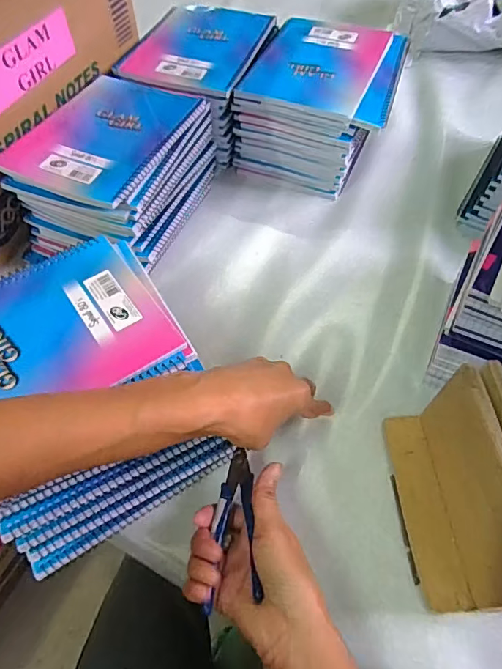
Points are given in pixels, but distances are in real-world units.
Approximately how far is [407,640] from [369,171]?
1.821ft

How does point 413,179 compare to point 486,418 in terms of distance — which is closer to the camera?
point 486,418

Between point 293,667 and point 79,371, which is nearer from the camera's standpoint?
point 293,667

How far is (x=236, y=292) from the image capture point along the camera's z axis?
0.531 m

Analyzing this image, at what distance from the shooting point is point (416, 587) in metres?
0.353

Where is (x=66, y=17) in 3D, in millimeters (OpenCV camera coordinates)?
(-209, -360, 505)

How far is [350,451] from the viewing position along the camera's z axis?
0.414 metres

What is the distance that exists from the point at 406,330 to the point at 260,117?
31.8cm

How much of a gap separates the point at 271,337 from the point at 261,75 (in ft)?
1.089

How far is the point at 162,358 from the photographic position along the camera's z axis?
1.117 feet

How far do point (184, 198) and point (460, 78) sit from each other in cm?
55.6

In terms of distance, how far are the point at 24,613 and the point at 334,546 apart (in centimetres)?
103.6

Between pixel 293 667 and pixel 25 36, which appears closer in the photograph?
pixel 293 667

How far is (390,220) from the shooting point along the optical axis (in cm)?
57.9

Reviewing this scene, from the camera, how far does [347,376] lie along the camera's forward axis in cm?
45.1

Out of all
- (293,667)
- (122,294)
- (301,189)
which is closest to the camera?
(293,667)

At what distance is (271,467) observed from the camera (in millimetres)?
358

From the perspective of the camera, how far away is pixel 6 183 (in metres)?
0.473

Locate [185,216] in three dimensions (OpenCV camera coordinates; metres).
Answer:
(-0.081, -0.146, 0.551)

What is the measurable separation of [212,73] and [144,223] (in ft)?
0.774

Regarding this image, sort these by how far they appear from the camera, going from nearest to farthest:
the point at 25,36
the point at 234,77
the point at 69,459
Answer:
1. the point at 69,459
2. the point at 25,36
3. the point at 234,77

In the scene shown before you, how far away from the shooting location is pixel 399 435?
41.5cm

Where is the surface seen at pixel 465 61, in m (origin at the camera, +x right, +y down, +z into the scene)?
(0.381, -0.484, 0.791)
